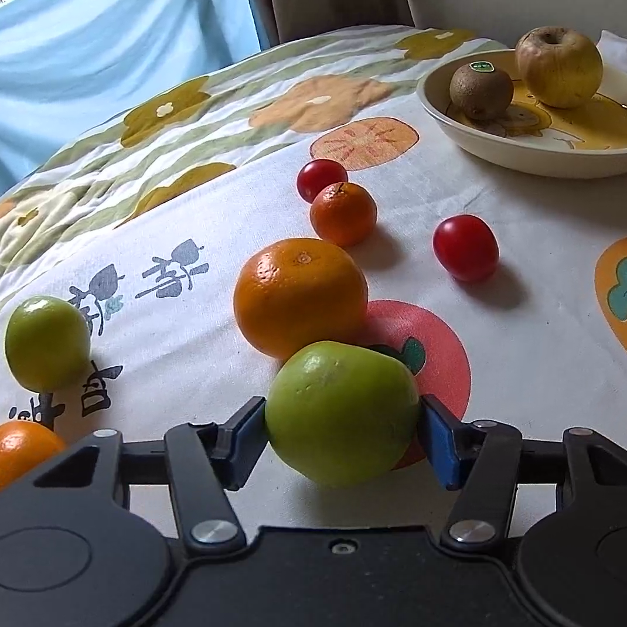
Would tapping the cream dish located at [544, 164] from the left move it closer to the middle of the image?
no

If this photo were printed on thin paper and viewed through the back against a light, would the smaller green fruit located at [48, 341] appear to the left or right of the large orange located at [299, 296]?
right

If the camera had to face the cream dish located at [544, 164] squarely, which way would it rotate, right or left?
right

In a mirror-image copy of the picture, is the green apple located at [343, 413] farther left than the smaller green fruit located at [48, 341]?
yes

